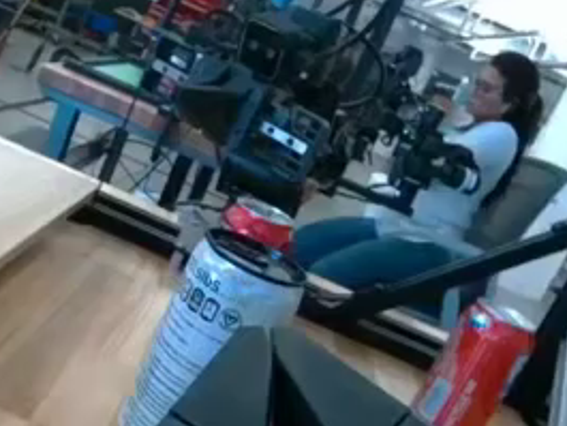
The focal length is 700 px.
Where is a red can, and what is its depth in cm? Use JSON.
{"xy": [491, 341], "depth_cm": 58.6}
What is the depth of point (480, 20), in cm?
410.1
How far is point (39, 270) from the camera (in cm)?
60.3
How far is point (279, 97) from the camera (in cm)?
59.4
